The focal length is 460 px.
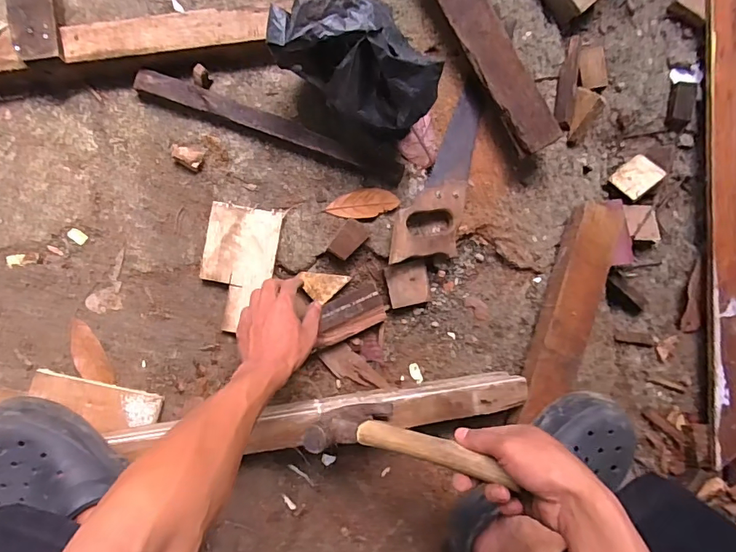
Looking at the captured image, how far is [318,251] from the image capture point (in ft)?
2.155

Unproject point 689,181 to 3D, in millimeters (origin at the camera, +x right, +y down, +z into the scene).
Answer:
(480, -142, 731)

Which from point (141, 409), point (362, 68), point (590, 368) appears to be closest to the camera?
point (362, 68)

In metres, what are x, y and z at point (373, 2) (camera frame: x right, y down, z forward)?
(0.005, -0.321, 0.537)

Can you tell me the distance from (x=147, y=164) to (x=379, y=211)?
0.342m

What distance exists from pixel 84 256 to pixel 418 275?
479 mm

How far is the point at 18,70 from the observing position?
582 mm

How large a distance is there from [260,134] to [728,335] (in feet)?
2.323

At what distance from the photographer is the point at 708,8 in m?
0.723

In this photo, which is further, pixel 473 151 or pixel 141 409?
pixel 473 151

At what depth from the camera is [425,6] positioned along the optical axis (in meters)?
0.699

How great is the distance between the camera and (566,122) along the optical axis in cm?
69.6

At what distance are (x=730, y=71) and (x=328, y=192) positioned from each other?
1.978 feet

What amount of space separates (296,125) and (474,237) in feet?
1.015

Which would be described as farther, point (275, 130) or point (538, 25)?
point (538, 25)

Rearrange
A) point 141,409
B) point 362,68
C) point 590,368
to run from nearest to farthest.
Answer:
1. point 362,68
2. point 141,409
3. point 590,368

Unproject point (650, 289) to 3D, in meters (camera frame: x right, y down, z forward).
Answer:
(0.416, 0.020, 0.716)

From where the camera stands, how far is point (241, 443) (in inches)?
14.79

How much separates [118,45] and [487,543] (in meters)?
0.787

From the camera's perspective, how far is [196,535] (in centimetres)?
29.5

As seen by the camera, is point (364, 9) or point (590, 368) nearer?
point (364, 9)

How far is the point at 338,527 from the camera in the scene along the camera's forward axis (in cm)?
62.9

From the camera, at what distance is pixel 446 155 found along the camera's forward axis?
0.661m
